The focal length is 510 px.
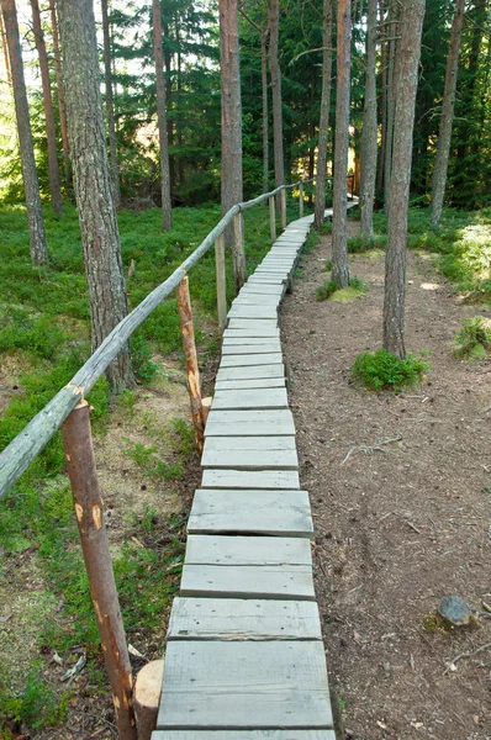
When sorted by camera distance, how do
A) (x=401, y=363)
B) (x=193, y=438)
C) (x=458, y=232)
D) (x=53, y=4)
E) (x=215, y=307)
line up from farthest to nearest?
(x=53, y=4)
(x=458, y=232)
(x=215, y=307)
(x=401, y=363)
(x=193, y=438)

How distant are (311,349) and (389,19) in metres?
15.9

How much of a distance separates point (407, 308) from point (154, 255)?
578 centimetres

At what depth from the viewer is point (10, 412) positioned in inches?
190

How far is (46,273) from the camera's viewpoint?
9586mm

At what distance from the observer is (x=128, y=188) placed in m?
24.8

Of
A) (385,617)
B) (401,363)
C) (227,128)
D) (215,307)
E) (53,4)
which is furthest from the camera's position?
(53,4)

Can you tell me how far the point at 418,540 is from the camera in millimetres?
3873

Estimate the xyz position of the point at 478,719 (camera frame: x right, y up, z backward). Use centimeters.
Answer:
(119, -179, -262)

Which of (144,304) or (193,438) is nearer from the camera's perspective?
(144,304)

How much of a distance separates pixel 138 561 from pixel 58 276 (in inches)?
279

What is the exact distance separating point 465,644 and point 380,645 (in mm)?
495

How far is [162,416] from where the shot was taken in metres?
5.51

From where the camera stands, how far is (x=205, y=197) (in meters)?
24.8

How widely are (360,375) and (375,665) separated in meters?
3.80

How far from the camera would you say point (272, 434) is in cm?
411

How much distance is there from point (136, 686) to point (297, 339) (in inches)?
238

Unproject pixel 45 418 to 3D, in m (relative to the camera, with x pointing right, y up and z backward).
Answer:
(-0.70, -0.17, -1.80)

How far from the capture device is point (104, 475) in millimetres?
4512

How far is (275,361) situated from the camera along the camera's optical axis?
18.4ft

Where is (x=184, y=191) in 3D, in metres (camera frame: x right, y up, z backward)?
(-2.85, 8.32, -23.98)

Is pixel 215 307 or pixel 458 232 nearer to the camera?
pixel 215 307

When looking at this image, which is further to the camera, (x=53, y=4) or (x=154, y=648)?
(x=53, y=4)
